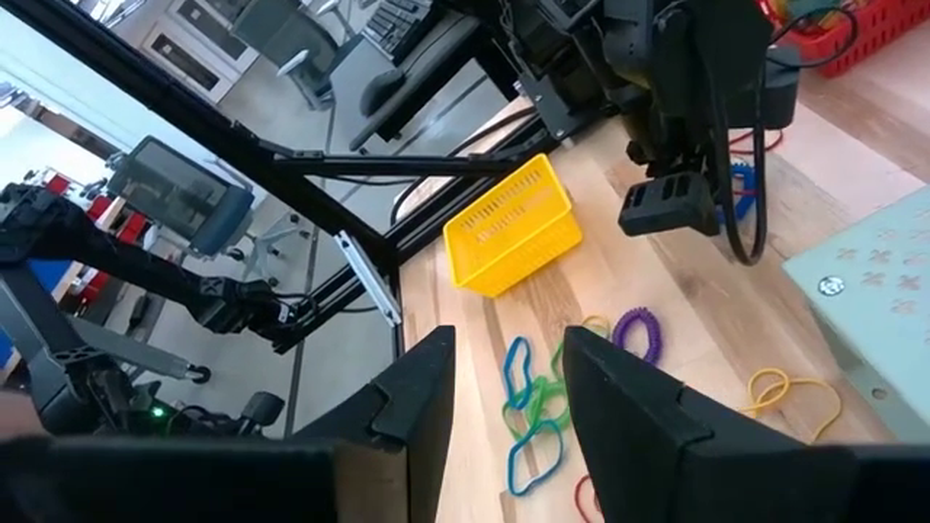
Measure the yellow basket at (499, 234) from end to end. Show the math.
Actual span ≈ 15.9 cm
Edges: (451, 268), (566, 194)
Span in pixels = √((566 − 451)² + (268 − 194)²) = 137 px
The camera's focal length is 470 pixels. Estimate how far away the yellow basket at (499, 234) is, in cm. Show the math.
Distance = focal length × actual span / span in pixels = 470 × 15.9 / 137 = 54.5 cm
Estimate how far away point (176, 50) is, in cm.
458.5
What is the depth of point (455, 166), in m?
0.623
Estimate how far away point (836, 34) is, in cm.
38.2
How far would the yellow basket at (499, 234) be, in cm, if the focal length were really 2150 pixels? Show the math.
Distance = focal length × actual span / span in pixels = 2150 × 15.9 / 137 = 249.5 cm
